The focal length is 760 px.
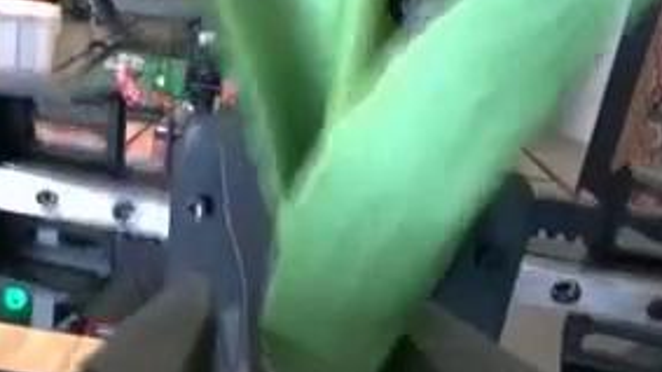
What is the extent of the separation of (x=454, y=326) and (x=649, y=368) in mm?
117

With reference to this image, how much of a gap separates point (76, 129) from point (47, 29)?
15.759 feet

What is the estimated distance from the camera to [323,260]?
8.4 cm

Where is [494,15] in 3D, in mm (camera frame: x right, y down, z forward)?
(15, -16, 73)

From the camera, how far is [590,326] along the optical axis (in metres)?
0.182

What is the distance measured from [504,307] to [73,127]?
10.5cm

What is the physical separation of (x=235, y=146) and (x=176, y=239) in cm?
2.5

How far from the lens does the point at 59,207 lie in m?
0.175

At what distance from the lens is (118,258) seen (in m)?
0.183

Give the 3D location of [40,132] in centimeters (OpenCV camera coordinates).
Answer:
(-7.0, -1.3, 17.5)

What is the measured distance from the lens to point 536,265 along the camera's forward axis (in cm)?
17.1

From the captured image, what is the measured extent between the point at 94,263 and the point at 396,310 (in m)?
0.119

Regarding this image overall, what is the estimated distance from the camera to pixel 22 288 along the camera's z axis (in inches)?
7.29

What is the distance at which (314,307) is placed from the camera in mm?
87

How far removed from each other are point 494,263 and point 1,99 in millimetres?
115

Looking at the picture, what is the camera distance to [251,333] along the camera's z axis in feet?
0.401

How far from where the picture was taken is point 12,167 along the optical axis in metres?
0.174

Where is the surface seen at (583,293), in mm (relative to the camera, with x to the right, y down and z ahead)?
(54, 23, 173)
